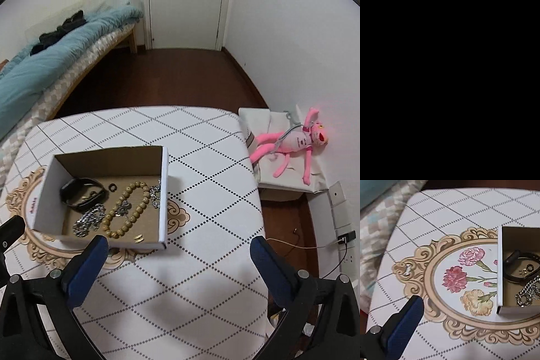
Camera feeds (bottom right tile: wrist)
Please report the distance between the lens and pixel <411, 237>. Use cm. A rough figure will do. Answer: The depth is 33 cm.
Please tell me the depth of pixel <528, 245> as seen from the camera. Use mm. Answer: Close to 238 mm.
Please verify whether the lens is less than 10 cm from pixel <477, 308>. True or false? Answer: false
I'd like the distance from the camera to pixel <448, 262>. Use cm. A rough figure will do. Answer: Maybe 29 cm.
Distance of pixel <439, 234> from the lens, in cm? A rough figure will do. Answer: Maybe 32 cm.
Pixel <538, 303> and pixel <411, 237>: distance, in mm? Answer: I get 280 mm.
